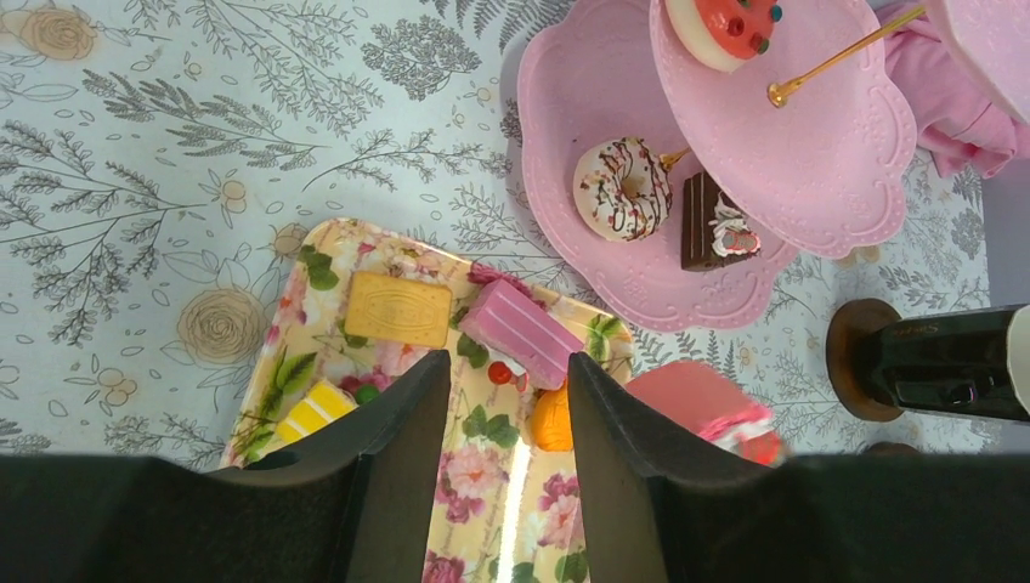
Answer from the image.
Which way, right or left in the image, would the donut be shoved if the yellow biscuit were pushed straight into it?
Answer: right
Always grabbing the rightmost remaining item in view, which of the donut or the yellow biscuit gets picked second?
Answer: the yellow biscuit
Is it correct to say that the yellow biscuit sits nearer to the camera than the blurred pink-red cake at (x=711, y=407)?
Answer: no
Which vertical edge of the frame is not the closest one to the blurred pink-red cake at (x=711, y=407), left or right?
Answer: left
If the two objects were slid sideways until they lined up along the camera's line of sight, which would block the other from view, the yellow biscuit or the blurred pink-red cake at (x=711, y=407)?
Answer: the blurred pink-red cake
